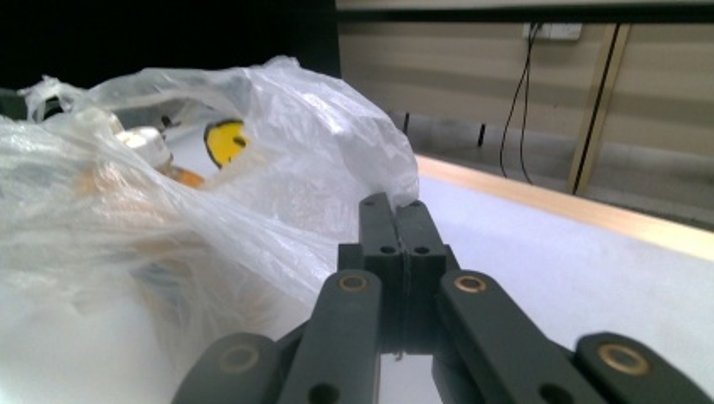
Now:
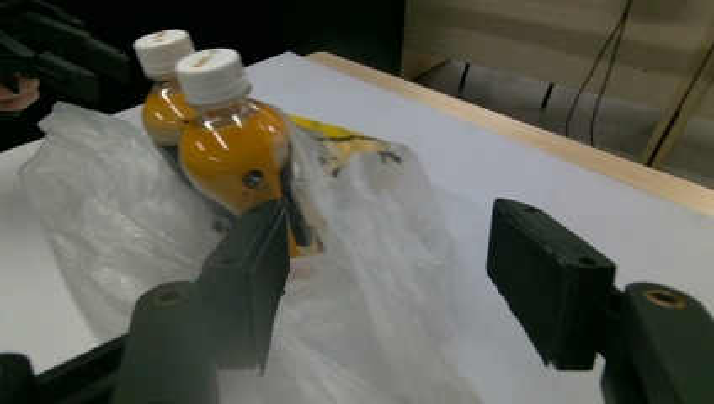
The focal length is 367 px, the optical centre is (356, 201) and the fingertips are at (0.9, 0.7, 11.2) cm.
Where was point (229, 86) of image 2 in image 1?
[156, 156]
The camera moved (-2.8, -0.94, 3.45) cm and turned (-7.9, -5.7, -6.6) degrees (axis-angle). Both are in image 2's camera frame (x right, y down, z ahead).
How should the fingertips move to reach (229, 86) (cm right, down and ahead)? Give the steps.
In image 1: (156, 156)
Lens distortion: small, but the point shifts too little to triangulate reliably
Estimated depth: about 17.1 cm
Right of the camera = (x - centre x) * depth / focal length = (229 - 356) * 17.1 / 367 = -5.9 cm
Down from the camera = (y - centre y) * depth / focal length = (86 - 201) * 17.1 / 367 = -5.4 cm
Offset = (right, down, depth) - fingertips = (-5.9, -5.4, 17.1) - (0.9, 0.7, 11.2) = (-6.8, -6.1, 5.9) cm
If I closed now, would that point be between the fingertips? no
